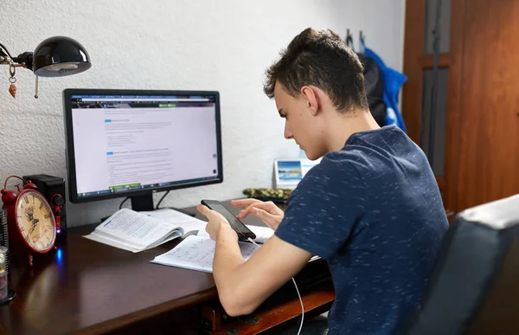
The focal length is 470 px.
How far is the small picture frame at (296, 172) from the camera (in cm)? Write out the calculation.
Endpoints: (273, 162), (319, 162)
Physical size ≈ 20.2 cm
Apparent size = 319 - 273 = 46 px
Depth = focal length × physical size / apparent size = 470 × 20.2 / 46 = 206.4 cm
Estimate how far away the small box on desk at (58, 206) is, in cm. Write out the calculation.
Endpoints: (30, 174), (64, 241)
Physical size ≈ 20.7 cm
Apparent size = √((64 - 30)² + (241 - 174)²) = 75 px
Depth = focal length × physical size / apparent size = 470 × 20.7 / 75 = 129.7 cm
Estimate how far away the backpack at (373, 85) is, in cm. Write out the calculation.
Endpoints: (365, 55), (381, 126)
Physical size ≈ 38.2 cm
Apparent size = √((381 - 365)² + (126 - 55)²) = 73 px
Depth = focal length × physical size / apparent size = 470 × 38.2 / 73 = 245.9 cm
